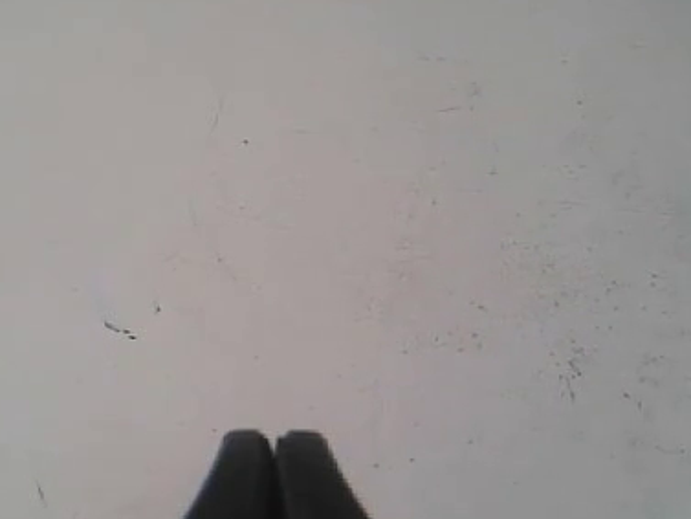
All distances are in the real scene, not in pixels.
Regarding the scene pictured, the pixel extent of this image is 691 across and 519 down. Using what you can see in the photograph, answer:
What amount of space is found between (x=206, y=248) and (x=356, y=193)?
0.068m

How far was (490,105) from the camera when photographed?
42.2 cm

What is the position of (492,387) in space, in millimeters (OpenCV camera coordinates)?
(45, 40, 287)

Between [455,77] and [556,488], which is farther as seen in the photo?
[455,77]

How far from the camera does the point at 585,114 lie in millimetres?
418

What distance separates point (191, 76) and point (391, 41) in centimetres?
10.8

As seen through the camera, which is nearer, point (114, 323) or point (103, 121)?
point (114, 323)

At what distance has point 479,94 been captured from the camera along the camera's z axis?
429 mm

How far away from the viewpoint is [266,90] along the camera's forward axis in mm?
423

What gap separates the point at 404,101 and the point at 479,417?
18.8cm

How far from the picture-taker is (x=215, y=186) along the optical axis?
36.1 centimetres

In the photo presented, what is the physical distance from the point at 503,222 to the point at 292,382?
0.116m

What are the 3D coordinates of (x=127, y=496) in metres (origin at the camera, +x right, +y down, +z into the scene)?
(-0.062, 0.067, 0.251)

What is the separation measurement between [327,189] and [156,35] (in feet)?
0.520

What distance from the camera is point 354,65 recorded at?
1.463 feet

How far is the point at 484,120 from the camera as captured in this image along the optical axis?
1.349ft

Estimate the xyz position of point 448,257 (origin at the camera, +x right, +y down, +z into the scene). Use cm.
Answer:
(3.7, -0.1, 33.4)

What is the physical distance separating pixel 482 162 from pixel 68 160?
0.570 ft

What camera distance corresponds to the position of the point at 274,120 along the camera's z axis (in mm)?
403

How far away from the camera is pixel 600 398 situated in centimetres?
28.6

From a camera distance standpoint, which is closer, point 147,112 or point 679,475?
point 679,475
